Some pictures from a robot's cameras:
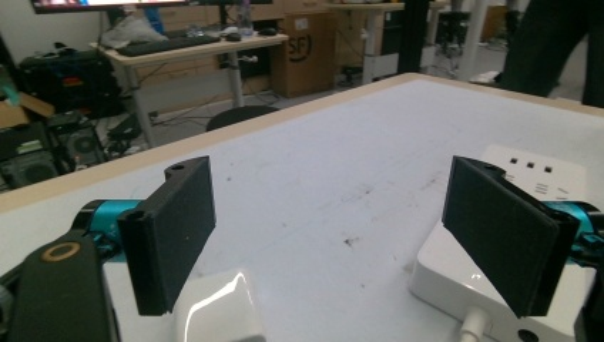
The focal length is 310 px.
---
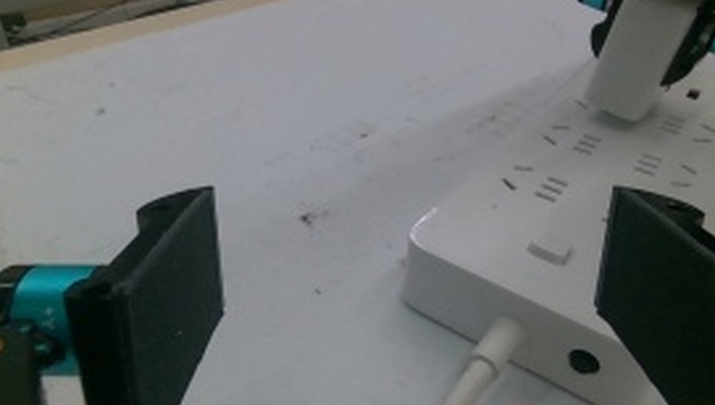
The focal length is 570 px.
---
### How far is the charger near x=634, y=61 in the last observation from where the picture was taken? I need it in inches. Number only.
9.6

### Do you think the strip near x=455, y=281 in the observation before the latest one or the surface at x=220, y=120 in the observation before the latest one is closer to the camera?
strip near x=455, y=281 in the observation before the latest one

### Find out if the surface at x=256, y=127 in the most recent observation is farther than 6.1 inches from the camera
yep

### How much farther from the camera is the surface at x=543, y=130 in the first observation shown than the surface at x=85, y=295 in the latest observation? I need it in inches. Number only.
14.4

